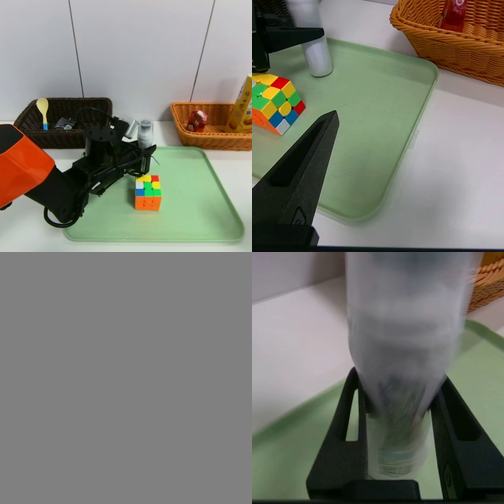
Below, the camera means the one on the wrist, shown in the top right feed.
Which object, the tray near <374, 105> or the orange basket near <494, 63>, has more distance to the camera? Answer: The tray, by depth.
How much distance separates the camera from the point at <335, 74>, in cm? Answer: 40 cm.
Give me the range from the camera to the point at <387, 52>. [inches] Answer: I'd say 16 in.
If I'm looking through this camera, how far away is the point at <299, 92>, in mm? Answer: The point at <299, 92> sits about 380 mm away.
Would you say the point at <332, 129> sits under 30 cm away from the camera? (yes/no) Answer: yes
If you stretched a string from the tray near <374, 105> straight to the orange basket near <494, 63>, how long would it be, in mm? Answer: Just about 179 mm.
